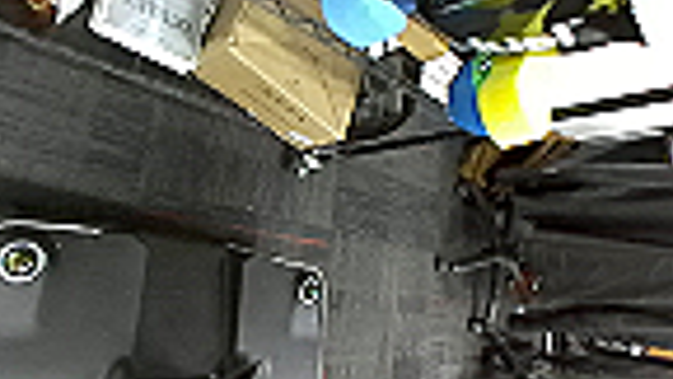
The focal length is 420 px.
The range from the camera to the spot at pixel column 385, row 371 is 1.47m.
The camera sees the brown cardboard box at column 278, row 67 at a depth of 0.78m.
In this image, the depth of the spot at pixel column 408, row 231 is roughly 1.64m.
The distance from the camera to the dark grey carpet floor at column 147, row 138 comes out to 0.93m.
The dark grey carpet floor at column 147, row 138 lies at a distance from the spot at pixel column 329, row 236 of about 0.62m.
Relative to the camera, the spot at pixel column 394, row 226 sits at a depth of 1.58m.
